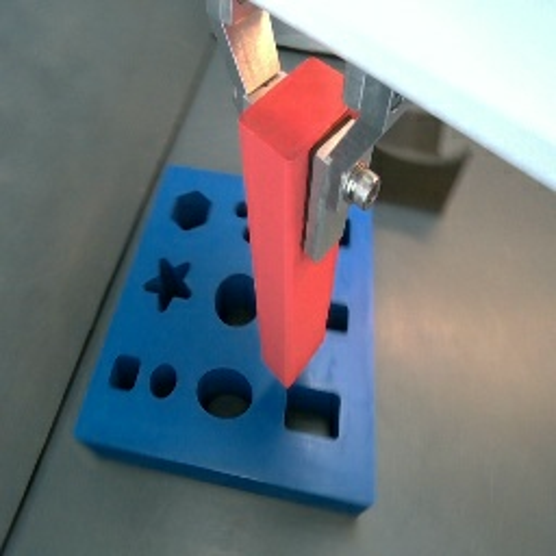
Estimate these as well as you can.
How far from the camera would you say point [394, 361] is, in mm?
Around 338 mm.

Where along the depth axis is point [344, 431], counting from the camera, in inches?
Around 10.2 in.

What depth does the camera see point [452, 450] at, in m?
Around 0.302 m.

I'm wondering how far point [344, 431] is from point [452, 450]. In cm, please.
Around 11.8 cm.

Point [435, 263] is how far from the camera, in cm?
Around 38.9 cm.

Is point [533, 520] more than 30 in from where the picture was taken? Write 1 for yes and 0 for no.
0

